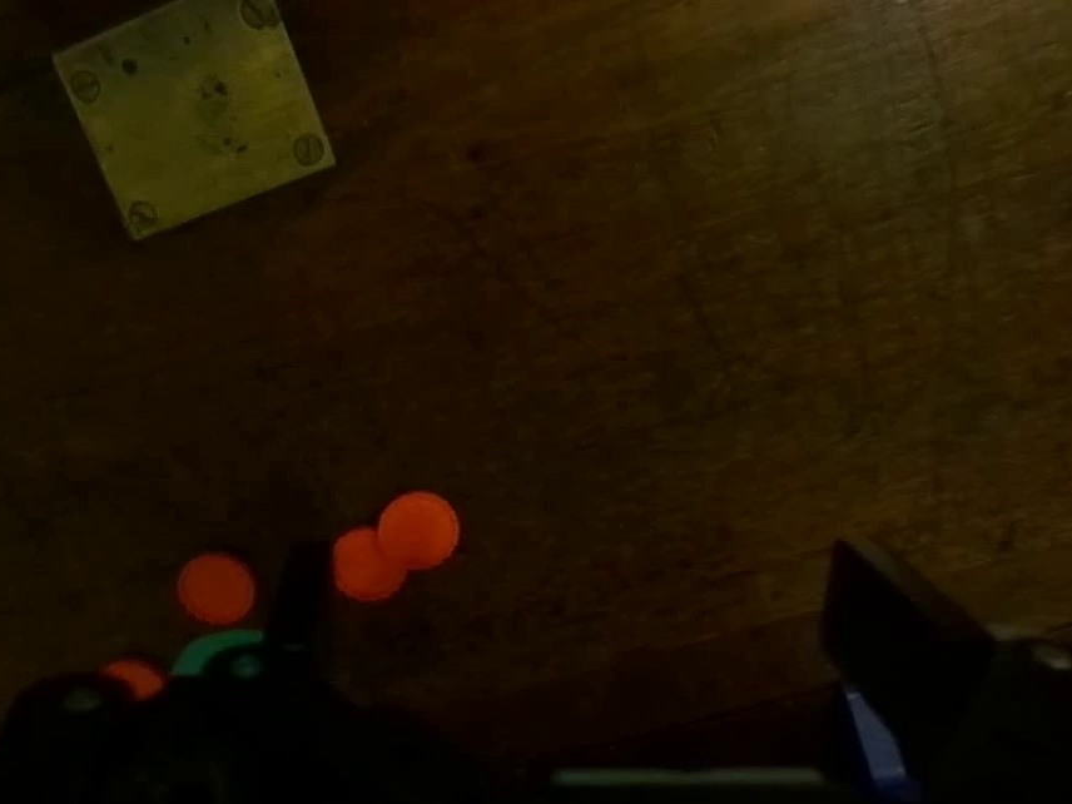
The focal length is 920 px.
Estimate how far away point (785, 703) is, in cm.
38.6
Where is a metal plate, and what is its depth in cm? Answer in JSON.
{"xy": [197, 119], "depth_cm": 31.3}
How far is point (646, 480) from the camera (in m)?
0.351
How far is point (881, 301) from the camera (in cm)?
32.1
